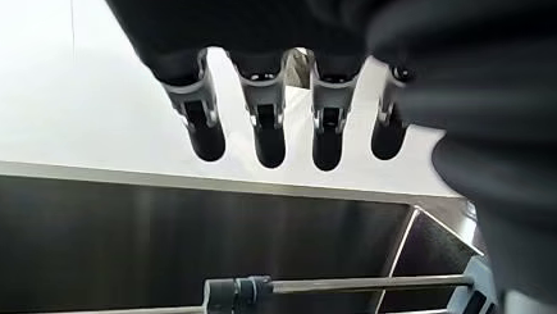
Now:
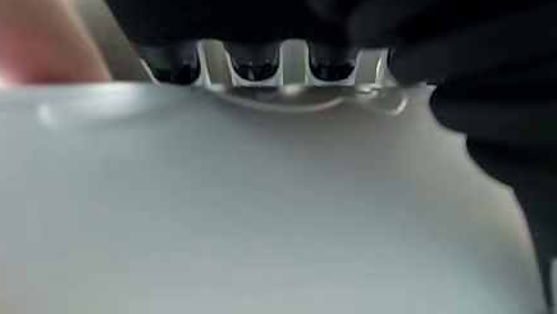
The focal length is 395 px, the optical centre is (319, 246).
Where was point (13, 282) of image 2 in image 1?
out of view
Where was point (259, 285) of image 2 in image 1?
out of view
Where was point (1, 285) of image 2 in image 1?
out of view
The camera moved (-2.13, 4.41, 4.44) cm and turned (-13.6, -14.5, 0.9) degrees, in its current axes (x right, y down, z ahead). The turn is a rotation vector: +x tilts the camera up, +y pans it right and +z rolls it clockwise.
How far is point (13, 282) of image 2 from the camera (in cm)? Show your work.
Same point in image 1: out of view, so can't triangulate
Estimated depth ≈ 8.6 cm
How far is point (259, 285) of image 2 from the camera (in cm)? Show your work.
Same point in image 1: out of view, so can't triangulate
Estimated depth ≈ 9.1 cm
